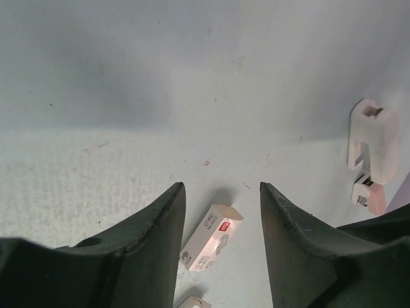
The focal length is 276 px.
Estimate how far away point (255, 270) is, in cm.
34.9
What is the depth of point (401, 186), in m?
0.660
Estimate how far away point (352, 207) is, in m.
0.466
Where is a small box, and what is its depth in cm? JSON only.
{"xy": [208, 238], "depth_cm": 21.6}
